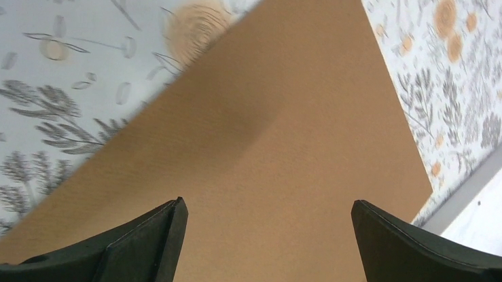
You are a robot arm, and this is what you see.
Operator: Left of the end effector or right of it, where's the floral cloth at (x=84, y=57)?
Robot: left
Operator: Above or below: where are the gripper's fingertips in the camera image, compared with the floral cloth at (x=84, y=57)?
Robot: below
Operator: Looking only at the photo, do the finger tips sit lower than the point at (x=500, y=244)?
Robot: no
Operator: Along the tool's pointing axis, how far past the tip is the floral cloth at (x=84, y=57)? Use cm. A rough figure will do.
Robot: 6 cm
